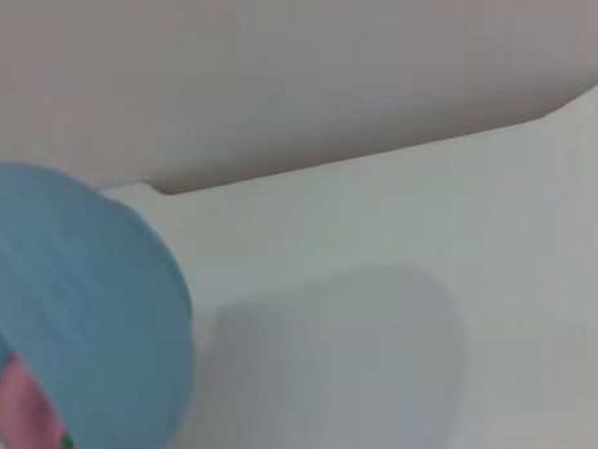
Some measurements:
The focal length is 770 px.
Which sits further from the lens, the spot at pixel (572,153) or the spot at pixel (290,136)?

spot at pixel (290,136)

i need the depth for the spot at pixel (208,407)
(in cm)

44.6

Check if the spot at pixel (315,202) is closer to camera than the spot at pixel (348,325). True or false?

false

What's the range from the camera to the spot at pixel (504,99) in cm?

48.0

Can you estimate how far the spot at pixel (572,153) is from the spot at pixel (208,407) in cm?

24.6

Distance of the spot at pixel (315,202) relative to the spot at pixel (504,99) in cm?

13.6

